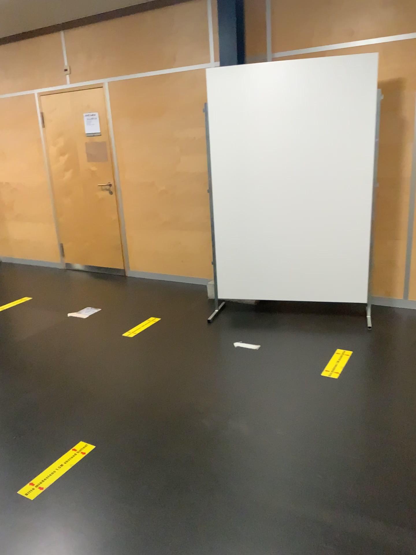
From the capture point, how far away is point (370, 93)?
10.5ft

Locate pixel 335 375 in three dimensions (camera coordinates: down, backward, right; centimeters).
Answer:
(63, -280, 78)

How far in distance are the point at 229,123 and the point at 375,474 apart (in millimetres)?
2546

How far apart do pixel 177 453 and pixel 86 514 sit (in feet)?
1.63

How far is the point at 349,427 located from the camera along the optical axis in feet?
7.64

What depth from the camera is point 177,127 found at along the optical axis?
4.46 metres

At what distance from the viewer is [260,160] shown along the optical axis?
3.51 meters

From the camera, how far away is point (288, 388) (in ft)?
8.94

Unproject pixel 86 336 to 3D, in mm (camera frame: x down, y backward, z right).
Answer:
(509, -3633, -949)

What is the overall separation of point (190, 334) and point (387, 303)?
1674 millimetres

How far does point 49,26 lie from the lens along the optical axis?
4.34 metres

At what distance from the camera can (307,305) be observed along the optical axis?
3.93 m

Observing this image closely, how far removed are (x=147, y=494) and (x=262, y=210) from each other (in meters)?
2.30

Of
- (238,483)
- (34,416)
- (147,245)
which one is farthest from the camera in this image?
(147,245)

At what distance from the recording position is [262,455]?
7.11ft

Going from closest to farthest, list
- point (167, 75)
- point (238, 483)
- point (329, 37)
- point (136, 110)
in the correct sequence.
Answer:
1. point (238, 483)
2. point (329, 37)
3. point (167, 75)
4. point (136, 110)

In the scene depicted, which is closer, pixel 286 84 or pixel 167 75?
pixel 286 84

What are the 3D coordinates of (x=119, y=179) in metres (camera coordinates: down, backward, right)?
(-0.98, -4.96, -0.95)

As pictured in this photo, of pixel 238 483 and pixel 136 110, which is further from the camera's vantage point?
pixel 136 110

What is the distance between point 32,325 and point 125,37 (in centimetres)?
286

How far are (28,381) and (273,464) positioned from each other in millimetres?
1722

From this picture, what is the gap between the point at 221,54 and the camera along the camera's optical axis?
12.5 ft

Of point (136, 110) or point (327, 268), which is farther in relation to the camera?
point (136, 110)
